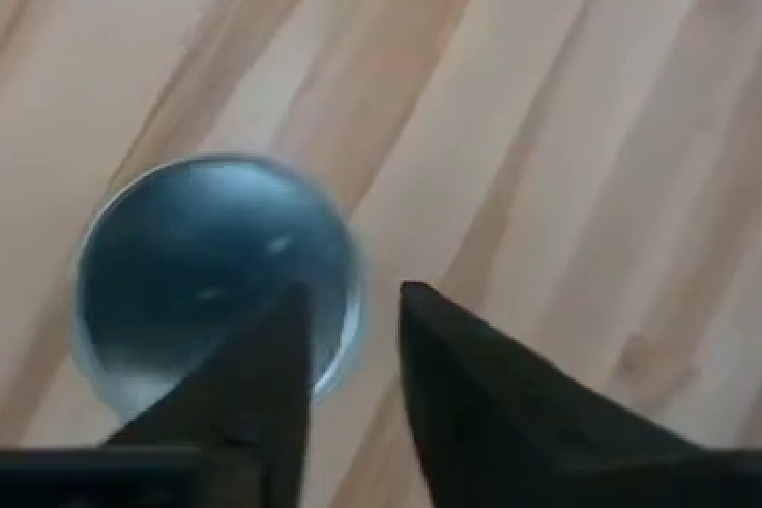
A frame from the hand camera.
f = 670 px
Q1. What's the straight-line gap from fingertip to the pale-blue-topped can @ column 218, row 270? Use centimeters.
A1. Approximately 5.0 centimeters

